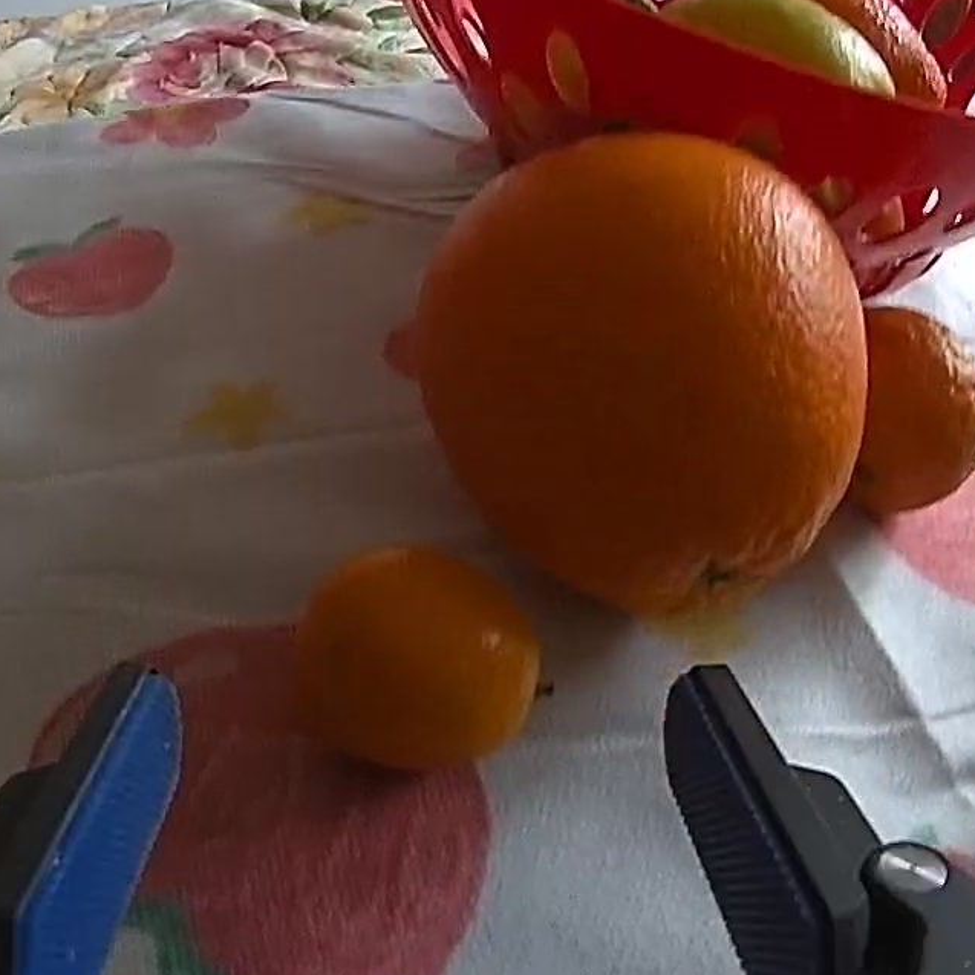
Query: In the robot's view, is the large orange at <642, 332> wider than 3 cm?
Result: yes
Query: The camera is staying still. Which way should the large orange at <642, 332> move so it's centred from side to side in the photo?
Result: left
